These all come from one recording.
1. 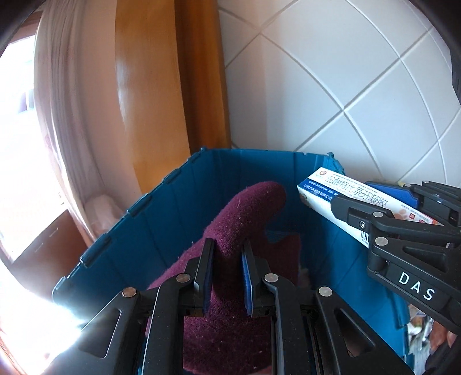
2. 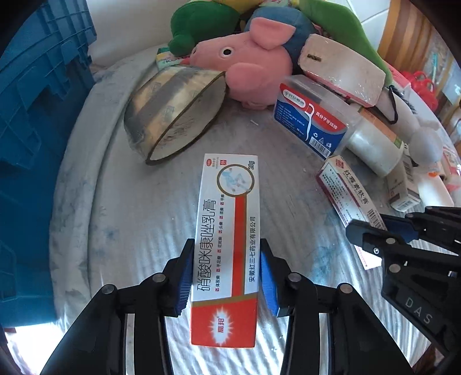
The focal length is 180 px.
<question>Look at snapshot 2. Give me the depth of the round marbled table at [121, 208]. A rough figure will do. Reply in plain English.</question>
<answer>From where the picture was taken, the round marbled table at [121, 208] is about 0.18 meters away.</answer>
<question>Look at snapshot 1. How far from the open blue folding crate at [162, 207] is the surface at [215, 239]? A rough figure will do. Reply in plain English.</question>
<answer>The distance from the surface at [215, 239] to the open blue folding crate at [162, 207] is 0.26 meters.</answer>
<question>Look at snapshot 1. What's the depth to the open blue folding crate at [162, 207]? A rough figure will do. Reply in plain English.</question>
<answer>Looking through the camera, the open blue folding crate at [162, 207] is about 0.34 meters away.</answer>
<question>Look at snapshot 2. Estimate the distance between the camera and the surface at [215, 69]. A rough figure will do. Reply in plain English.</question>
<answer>The distance from the camera to the surface at [215, 69] comes out to 0.19 meters.</answer>
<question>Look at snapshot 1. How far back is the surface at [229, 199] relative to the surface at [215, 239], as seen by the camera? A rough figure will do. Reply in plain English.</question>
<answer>How much farther the surface at [229, 199] is than the surface at [215, 239] from the camera: 0.52 meters.</answer>
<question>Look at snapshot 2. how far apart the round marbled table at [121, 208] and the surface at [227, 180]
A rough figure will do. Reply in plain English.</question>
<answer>The distance of the round marbled table at [121, 208] from the surface at [227, 180] is about 0.14 meters.</answer>
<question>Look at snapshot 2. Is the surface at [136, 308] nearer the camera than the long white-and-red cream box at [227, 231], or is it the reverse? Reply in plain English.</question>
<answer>Of the long white-and-red cream box at [227, 231] and the surface at [136, 308], the one nearer the lens is the surface at [136, 308].</answer>
